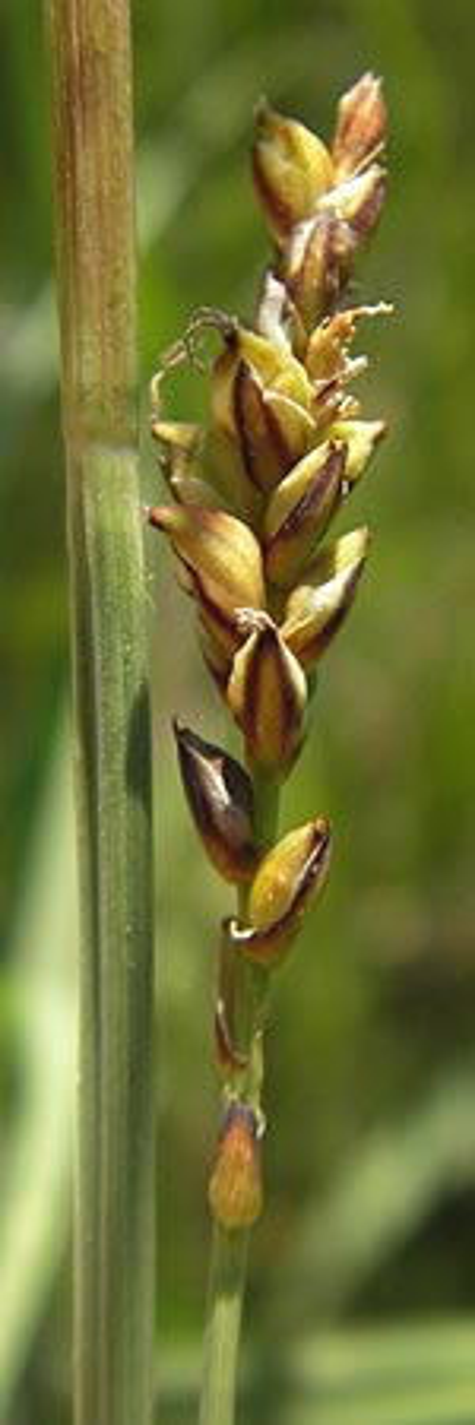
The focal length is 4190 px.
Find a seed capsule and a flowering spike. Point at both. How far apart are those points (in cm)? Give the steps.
Seed capsule: pixel (261, 403), depth: about 9.7 cm
Flowering spike: pixel (273, 568), depth: about 9.9 cm
Gap in the image plane: about 0.4 cm
Depth gap = 9.9 - 9.7 = 0.2 cm
Distance = sqrt(gap in the image plane^2 + depth gap^2) = sqrt(0.4^2 + 0.2^2) = 0.4 cm
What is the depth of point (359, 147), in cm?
10.3
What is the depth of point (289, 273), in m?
0.102
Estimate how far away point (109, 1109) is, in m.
0.100
